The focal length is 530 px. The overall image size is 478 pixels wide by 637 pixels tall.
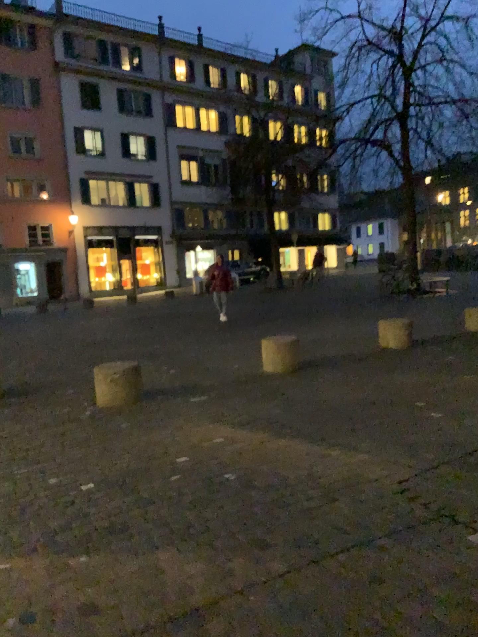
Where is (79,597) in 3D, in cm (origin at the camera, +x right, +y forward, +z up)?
(-66, 220, -119)

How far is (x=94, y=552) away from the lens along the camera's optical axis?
2559 millimetres

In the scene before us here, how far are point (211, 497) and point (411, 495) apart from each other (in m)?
1.13

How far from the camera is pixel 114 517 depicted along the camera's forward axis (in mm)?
2904

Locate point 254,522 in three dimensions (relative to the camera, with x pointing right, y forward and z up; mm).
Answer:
(83, 2736, -1091)

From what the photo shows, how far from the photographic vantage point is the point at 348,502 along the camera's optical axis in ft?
9.64

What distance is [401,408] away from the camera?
478 centimetres

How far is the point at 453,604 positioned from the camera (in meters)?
1.98

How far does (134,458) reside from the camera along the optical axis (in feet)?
12.6

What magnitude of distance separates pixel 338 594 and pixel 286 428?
2.31 metres

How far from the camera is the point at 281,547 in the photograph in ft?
8.12

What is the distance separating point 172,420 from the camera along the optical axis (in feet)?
15.6

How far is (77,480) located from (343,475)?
5.69ft

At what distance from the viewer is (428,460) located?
3.51 metres

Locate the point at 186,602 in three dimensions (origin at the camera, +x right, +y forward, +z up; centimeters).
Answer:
(-20, 210, -115)
